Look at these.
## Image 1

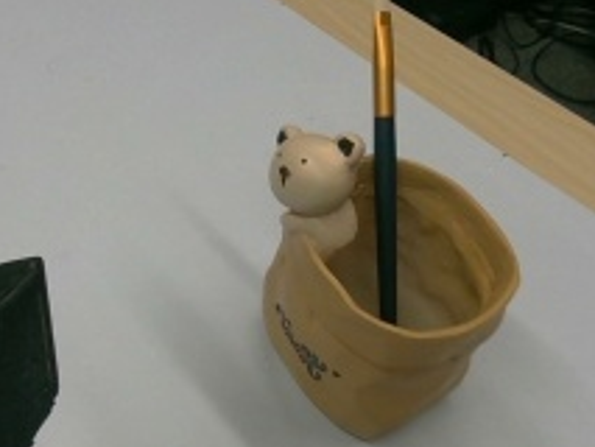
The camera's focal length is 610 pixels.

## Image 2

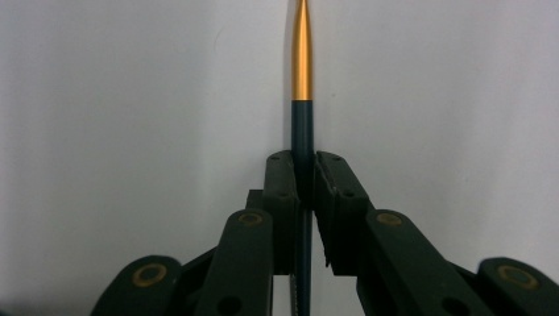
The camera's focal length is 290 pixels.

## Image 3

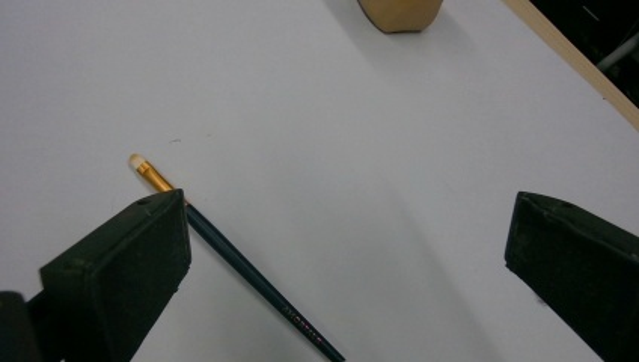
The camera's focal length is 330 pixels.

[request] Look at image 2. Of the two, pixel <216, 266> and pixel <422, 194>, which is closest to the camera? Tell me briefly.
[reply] Should be pixel <216, 266>.
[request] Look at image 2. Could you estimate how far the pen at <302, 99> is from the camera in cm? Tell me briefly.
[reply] Looks like 10 centimeters.
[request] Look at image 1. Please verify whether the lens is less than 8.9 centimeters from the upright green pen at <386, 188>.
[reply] no
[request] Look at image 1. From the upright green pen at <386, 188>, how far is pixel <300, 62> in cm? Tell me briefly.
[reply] roughly 21 centimeters
